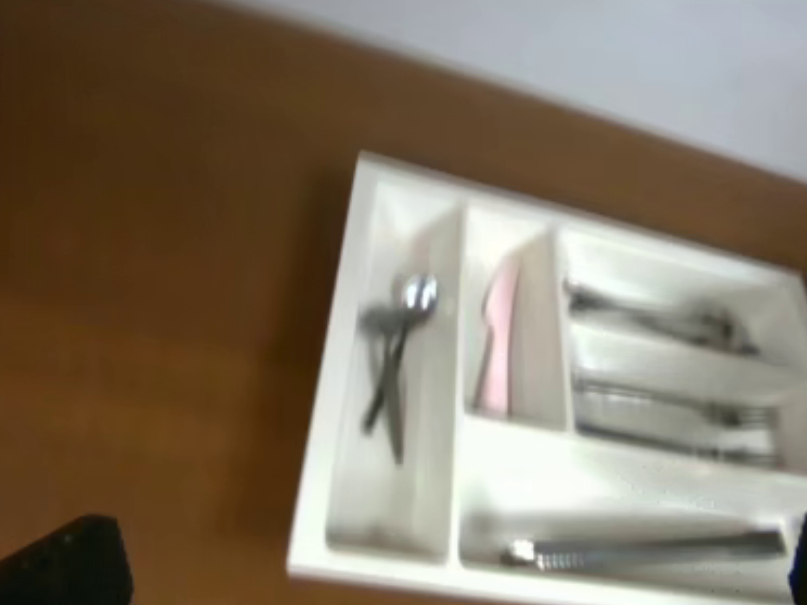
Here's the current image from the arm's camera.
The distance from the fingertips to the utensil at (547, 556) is 39.8cm.
